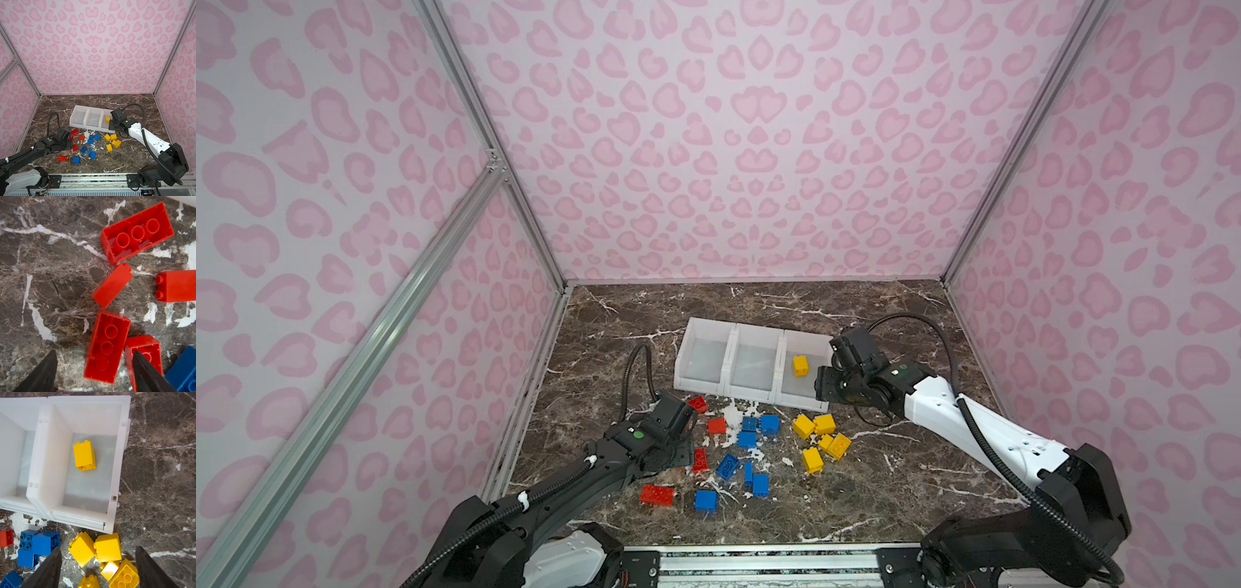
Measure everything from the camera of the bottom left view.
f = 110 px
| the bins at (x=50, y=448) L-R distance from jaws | Left 7.0 centimeters |
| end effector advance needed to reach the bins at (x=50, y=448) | 11.7 centimeters |
